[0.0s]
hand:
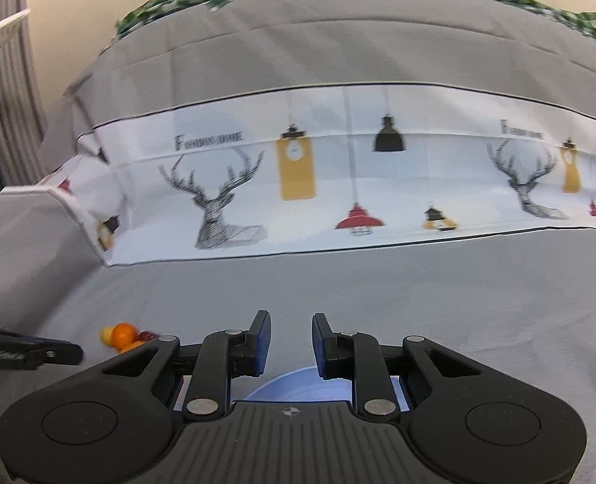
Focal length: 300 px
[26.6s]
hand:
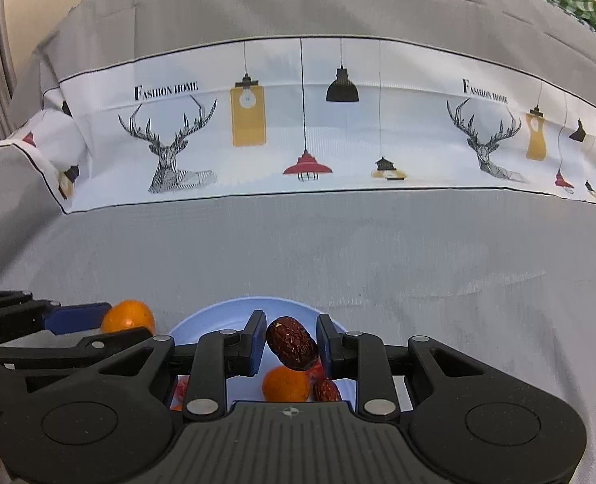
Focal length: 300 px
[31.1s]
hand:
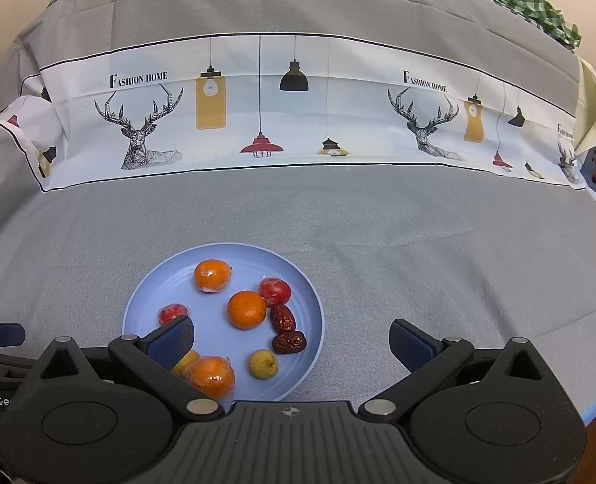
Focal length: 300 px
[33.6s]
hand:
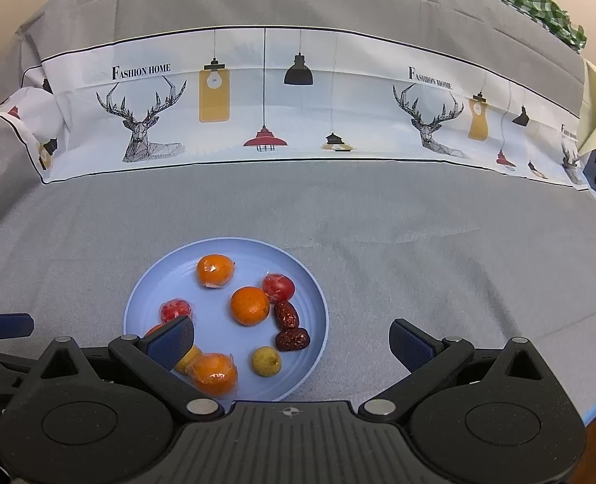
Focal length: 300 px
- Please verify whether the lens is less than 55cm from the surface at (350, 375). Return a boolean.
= True
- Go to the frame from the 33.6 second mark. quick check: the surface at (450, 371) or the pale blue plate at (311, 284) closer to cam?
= surface at (450, 371)
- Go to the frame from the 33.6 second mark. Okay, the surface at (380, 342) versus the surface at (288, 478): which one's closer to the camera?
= surface at (288, 478)
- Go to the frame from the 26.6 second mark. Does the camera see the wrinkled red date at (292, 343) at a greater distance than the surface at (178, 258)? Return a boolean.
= False
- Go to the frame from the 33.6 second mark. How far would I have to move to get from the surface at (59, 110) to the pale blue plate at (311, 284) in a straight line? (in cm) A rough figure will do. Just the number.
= 62
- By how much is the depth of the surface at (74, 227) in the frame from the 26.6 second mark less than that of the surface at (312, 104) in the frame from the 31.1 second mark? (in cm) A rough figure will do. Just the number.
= 16
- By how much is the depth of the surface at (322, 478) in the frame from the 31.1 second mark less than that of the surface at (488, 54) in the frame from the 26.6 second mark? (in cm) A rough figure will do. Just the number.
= 38
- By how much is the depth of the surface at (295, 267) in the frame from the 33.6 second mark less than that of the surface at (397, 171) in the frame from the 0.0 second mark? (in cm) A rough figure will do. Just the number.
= 18
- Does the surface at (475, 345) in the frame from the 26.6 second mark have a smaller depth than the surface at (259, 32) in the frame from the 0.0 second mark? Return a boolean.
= True
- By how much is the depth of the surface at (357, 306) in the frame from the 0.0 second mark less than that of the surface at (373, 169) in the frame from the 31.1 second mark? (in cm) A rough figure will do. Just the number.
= 18
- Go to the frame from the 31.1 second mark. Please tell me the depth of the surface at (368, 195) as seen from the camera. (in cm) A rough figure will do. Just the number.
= 48
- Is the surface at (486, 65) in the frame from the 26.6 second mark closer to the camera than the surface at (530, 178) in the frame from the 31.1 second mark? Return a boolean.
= True
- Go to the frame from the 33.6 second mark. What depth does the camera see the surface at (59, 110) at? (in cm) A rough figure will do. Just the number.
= 44
